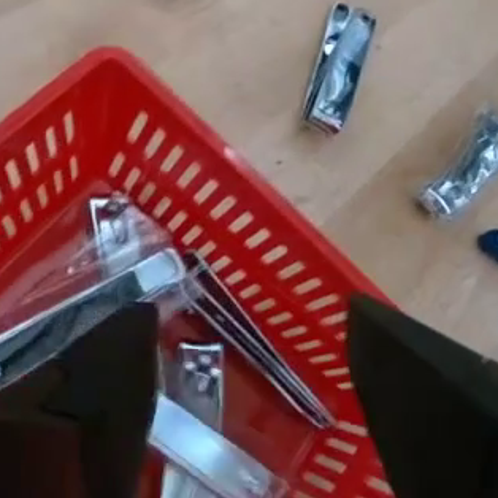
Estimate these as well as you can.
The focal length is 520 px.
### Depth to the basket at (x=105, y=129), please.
It's about 15.8 cm away.

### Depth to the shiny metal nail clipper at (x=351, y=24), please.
It's about 24.2 cm away.

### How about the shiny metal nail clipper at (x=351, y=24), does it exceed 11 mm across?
yes

